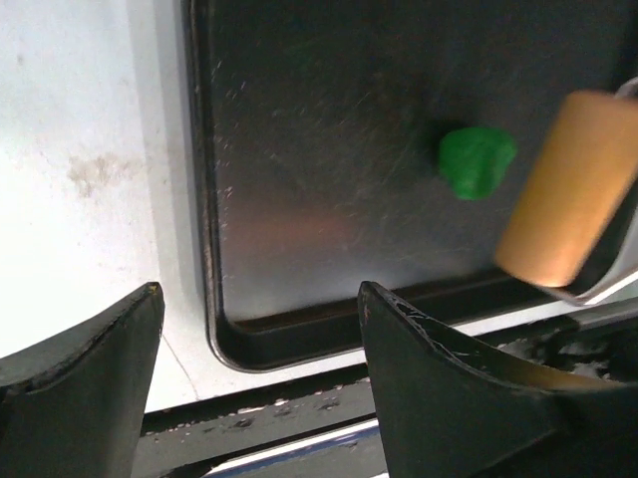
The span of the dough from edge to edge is 4 centimetres.
